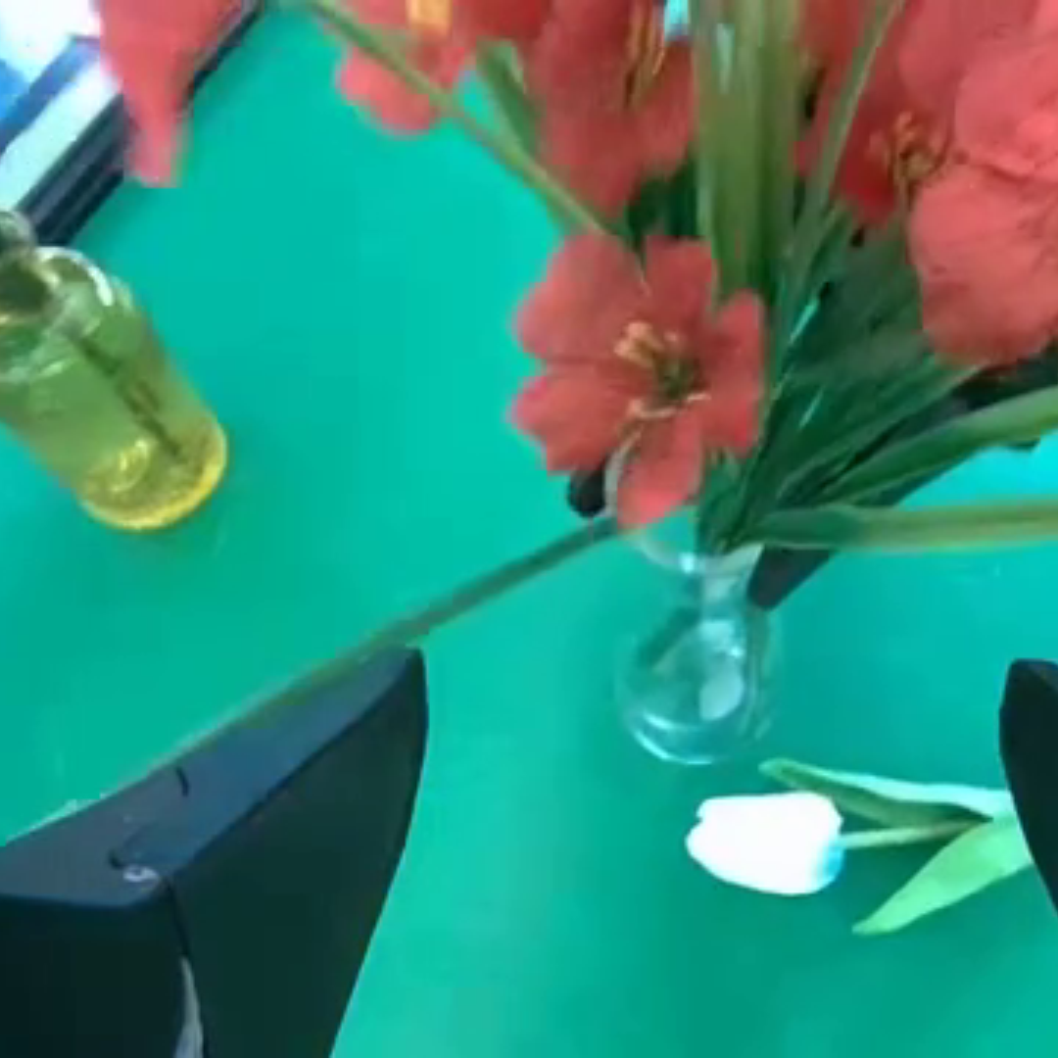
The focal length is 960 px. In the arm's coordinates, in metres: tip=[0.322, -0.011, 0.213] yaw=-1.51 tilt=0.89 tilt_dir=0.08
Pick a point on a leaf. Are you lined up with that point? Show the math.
Leaf: at (891, 803)
Spot straight below the gripper: (649, 966)
Error right in the picture: about 0.082 m
Error up in the picture: about 0.048 m
Picture right, in the arm's axes = (cos(yaw), sin(yaw)) = (cos(-1.51), sin(-1.51)) = (0.061, -0.998)
Picture up, in the arm's axes = (-sin(yaw), cos(yaw)) = (0.998, 0.061)
Move = error right * picture right + error up * picture up = 0.082 * (0.061, -0.998) + 0.048 * (0.998, 0.061) = (0.053, -0.079) m
Goal = tip + move = (0.322, -0.011) + (0.053, -0.079) = (0.375, -0.090) m
Length of the move = sqrt(0.053^2 + (-0.079)^2) = 0.095 m
Lined up (within 0.02 m)? 0.095 >= 0.02, so no
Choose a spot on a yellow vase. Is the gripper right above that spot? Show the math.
Yellow vase: at (60, 365)
Spot straight below the gripper: (649, 966)
Error right in the picture: about -0.196 m
Error up in the picture: about 0.174 m
Picture right, in the arm's axes = (cos(yaw), sin(yaw)) = (cos(-1.51), sin(-1.51)) = (0.061, -0.998)
Picture up, in the arm's axes = (-sin(yaw), cos(yaw)) = (0.998, 0.061)
Move = error right * picture right + error up * picture up = -0.196 * (0.061, -0.998) + 0.174 * (0.998, 0.061) = (0.162, 0.206) m
Goal = tip + move = (0.322, -0.011) + (0.162, 0.206) = (0.484, 0.195) m
Length of the move = sqrt(0.162^2 + 0.206^2) = 0.262 m
Lined up (within 0.02 m)? 0.262 >= 0.02, so no
